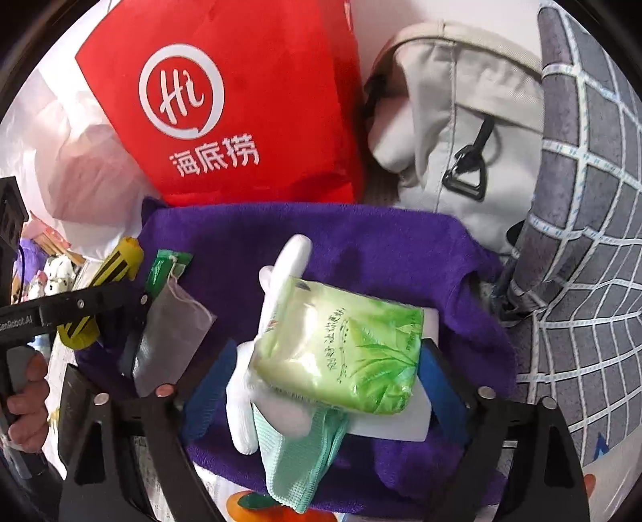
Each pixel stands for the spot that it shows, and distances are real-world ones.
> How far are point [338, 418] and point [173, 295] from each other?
18.2 cm
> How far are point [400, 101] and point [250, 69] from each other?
11.1 cm
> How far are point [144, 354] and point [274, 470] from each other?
17.1 cm
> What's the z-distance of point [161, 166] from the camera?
18.9 cm
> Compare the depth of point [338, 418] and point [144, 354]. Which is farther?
Point [144, 354]
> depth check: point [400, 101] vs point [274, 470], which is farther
Point [400, 101]
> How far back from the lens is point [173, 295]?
20.0 cm
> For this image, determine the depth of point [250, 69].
10.8 cm
